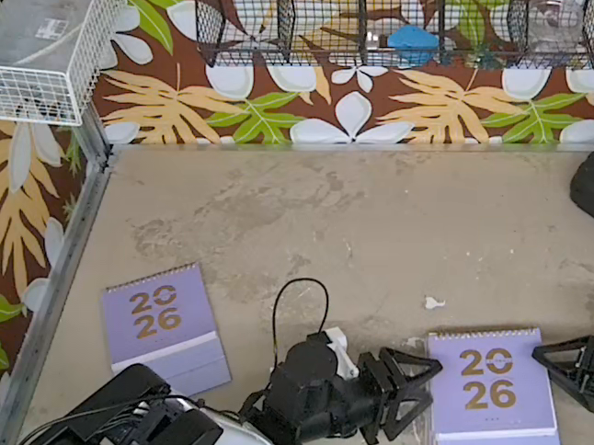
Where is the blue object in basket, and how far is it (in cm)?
(416, 48), 94.5 cm
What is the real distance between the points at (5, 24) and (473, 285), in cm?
75.1
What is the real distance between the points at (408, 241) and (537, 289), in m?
0.22
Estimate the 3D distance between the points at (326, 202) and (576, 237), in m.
0.42
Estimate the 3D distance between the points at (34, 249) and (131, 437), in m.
0.65
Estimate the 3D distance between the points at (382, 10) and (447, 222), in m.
0.36
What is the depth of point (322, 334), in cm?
87.8
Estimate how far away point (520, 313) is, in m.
1.02
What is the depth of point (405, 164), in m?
1.22
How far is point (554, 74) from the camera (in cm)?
114.4
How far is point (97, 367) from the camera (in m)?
0.96
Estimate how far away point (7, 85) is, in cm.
78.0
